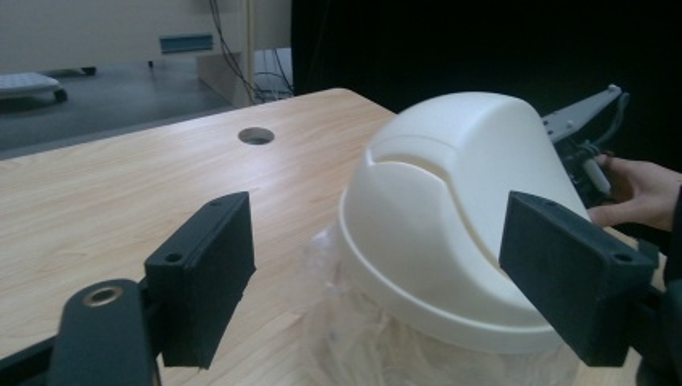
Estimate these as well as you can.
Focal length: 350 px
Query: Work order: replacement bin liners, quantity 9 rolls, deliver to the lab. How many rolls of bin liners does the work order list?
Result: 9 rolls
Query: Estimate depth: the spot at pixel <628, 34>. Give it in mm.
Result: 669
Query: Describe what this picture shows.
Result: Two dark gripper fingers face a cream bin with a domed lid and a clear plastic liner on a wooden table, while a person's hand holds a device at the right.
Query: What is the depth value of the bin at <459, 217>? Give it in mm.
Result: 132
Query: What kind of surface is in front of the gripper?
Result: A light wood-grain tabletop
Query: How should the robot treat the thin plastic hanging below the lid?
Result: Gently, without snagging or tearing it
